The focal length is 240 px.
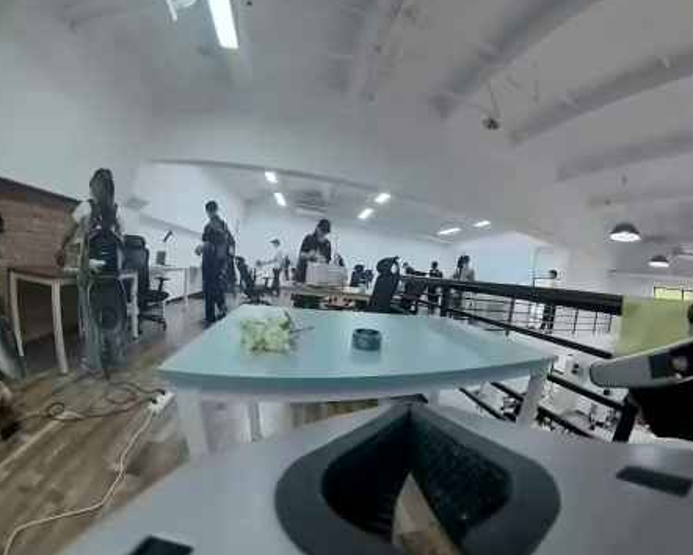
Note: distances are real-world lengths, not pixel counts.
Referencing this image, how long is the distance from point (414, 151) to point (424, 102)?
0.81m

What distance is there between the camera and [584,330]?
159.32 inches

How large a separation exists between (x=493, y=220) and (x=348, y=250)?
12.073ft

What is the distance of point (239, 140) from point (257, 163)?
0.43m

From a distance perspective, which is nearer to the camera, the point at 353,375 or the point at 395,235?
the point at 353,375

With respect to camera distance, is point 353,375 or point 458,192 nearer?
point 353,375

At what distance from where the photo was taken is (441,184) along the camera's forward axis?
3162 mm

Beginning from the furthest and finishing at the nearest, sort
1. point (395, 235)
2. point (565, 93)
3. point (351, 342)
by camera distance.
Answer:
point (395, 235) > point (565, 93) > point (351, 342)

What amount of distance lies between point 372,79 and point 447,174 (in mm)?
1691

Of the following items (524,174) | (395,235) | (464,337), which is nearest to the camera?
(464,337)

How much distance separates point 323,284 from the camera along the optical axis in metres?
2.70

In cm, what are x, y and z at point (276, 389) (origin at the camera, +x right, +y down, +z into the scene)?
(-14.8, 22.4, 45.9)

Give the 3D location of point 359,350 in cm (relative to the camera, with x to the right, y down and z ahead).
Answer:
(3.4, 20.8, 65.8)

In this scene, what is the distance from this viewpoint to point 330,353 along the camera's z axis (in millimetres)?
618

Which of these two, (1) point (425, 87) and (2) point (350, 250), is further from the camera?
(2) point (350, 250)

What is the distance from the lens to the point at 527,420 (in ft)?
2.21

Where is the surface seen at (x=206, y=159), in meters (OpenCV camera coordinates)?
(-1.795, -1.455, 2.734)

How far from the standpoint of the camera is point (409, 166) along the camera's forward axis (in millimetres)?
3090

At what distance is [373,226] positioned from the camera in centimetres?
618.0

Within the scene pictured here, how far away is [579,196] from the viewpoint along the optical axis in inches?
143.48

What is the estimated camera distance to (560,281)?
3807 millimetres

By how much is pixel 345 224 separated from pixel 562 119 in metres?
5.16

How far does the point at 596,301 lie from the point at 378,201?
17.172 feet
